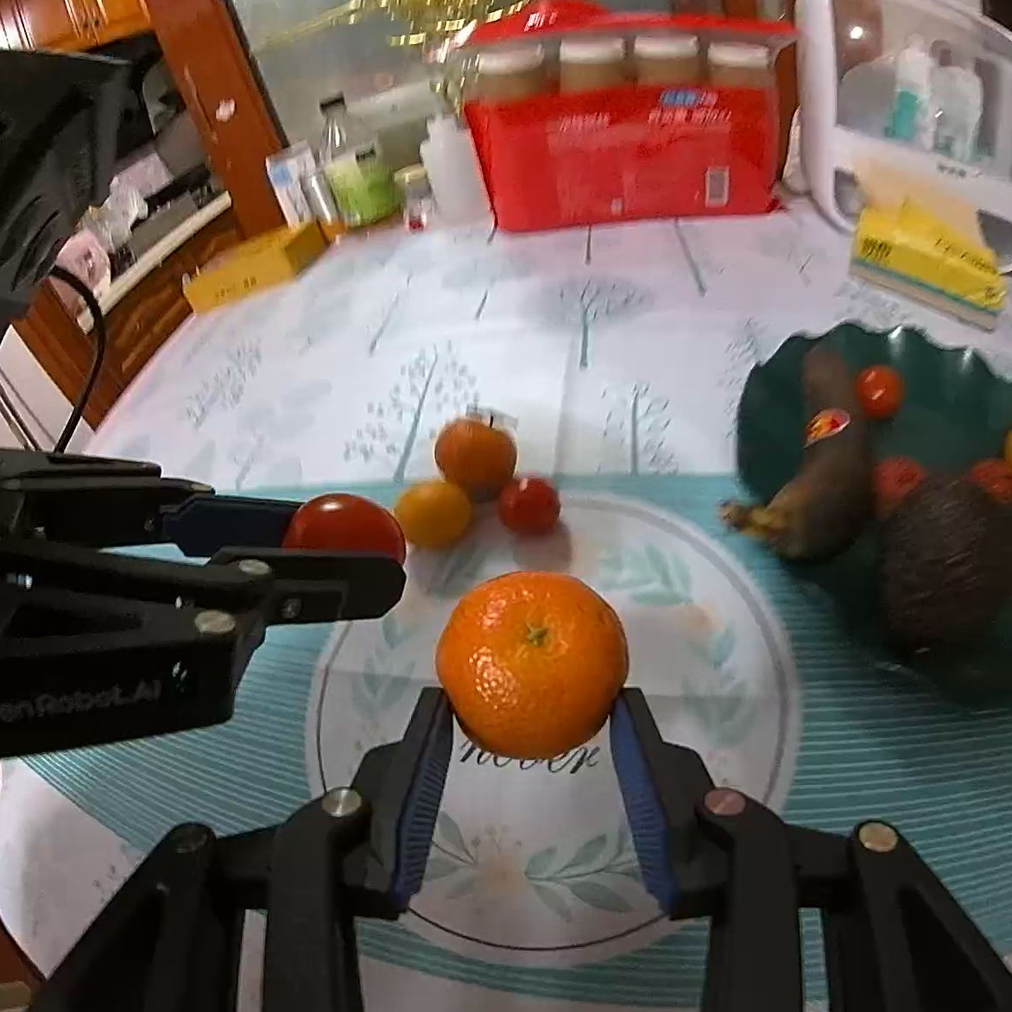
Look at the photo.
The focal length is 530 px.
<question>Along the viewing direction, how far away is the yellow-orange citrus? Answer in mm.</question>
<answer>227 mm</answer>
<question>Determine whether the dark round avocado or the dark banana is closer to the camera.</question>
<answer>the dark round avocado</answer>
<question>Can the hand, opened 63 mm, get around the small tomato? (Y/N)</question>
<answer>Y</answer>
<question>Now determine: the stemmed tangerine or the red package, which is farther from the camera?</question>
<answer>the red package</answer>
